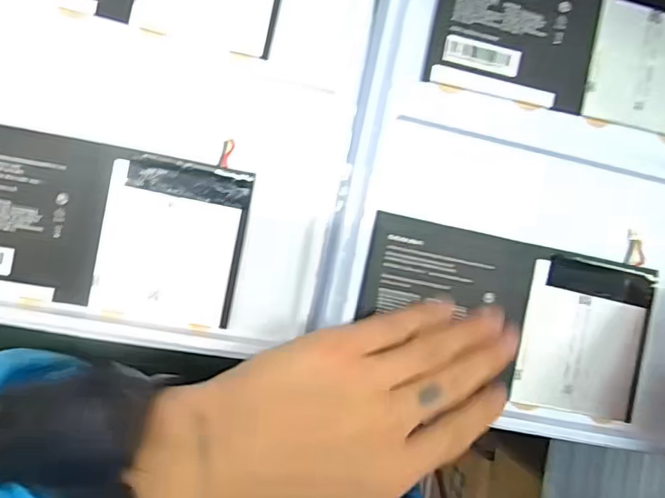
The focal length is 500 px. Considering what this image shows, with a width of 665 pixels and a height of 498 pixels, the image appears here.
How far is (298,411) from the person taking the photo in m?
0.227

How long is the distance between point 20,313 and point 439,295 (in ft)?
0.769

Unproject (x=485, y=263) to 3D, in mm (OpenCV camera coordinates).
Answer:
(86, 7, 298)

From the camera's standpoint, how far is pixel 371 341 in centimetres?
26.3

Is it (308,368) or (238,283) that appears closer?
(308,368)

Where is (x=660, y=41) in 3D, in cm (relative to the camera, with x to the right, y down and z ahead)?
(19.2, -12.3, 30.6)

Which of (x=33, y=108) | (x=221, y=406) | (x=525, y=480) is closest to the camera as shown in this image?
(x=221, y=406)

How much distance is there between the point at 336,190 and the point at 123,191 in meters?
0.120

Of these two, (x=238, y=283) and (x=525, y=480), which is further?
(x=525, y=480)

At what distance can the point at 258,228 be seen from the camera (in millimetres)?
289

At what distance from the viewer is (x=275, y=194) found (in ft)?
0.944

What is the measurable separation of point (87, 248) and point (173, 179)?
0.201 ft

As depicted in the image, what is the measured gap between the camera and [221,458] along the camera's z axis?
218mm

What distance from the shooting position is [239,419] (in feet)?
0.733

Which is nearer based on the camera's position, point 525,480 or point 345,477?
point 345,477

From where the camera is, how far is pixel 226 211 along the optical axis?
0.925 feet

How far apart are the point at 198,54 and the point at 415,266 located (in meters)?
0.173

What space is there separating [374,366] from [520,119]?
16.6cm

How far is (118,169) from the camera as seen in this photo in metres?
0.266

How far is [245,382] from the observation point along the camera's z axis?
230 mm

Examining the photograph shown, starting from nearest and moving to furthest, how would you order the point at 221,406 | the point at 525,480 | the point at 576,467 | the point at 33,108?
1. the point at 221,406
2. the point at 33,108
3. the point at 576,467
4. the point at 525,480

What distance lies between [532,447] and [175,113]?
28.53 inches

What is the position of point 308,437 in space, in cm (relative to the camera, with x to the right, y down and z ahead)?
(-1.1, 8.1, 22.5)
